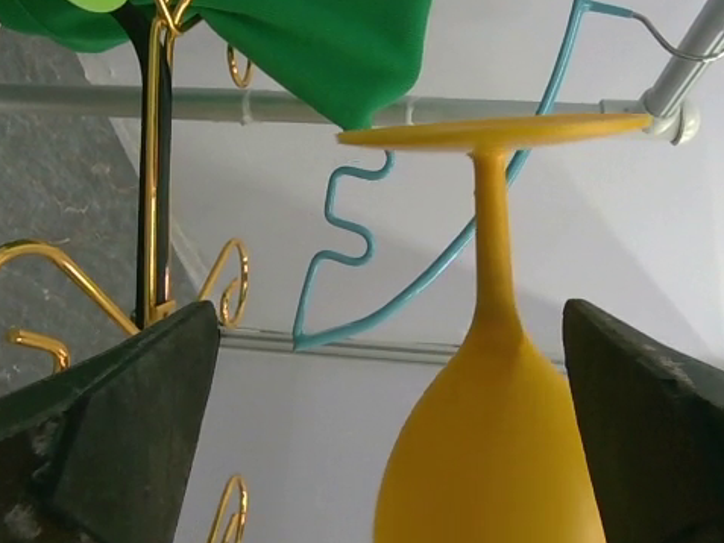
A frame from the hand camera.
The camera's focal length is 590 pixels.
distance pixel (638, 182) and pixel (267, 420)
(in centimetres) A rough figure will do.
73
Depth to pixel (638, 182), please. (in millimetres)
681
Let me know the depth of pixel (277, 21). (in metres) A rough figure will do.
0.28
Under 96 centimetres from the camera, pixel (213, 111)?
Yes.
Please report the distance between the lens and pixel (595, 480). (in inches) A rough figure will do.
5
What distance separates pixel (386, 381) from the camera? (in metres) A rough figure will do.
1.10
